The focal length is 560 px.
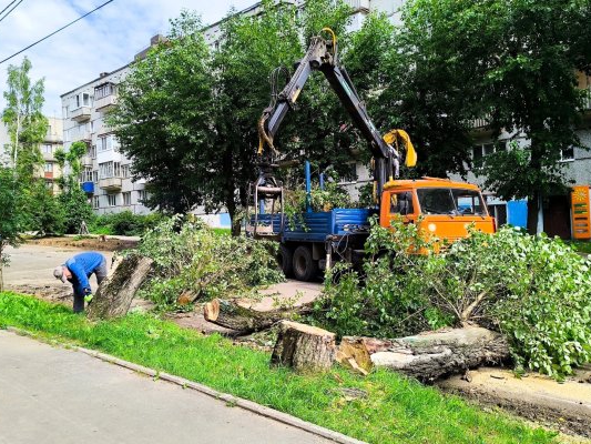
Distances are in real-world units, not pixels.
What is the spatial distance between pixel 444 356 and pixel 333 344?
1349mm

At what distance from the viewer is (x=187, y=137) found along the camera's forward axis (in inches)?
865

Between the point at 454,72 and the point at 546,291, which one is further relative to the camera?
the point at 454,72

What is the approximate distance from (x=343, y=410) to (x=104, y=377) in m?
2.57

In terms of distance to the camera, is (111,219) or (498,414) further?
(111,219)

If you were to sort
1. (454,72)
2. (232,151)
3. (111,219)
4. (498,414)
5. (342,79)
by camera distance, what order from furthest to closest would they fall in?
(111,219) > (232,151) > (454,72) > (342,79) > (498,414)

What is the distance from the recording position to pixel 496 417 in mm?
5014

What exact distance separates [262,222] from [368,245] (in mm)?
8007

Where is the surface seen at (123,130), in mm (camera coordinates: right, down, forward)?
(-7881, -4195, 25672)

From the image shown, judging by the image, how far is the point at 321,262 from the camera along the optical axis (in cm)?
1497

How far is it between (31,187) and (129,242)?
19.9 metres

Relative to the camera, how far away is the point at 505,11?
614 inches

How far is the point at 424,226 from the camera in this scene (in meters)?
11.5

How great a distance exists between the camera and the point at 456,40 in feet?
54.1

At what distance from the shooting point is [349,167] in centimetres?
2179

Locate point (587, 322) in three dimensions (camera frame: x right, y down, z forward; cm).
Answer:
(356, 123, 699)

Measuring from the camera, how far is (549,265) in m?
7.04

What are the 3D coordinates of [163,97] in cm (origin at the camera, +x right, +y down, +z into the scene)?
(-514, -486, 2185)

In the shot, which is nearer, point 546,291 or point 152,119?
point 546,291

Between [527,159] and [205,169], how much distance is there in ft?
41.6

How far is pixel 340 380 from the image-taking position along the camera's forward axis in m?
5.52

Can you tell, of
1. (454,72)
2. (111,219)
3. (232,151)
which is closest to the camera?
(454,72)

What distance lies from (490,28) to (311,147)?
7783 millimetres
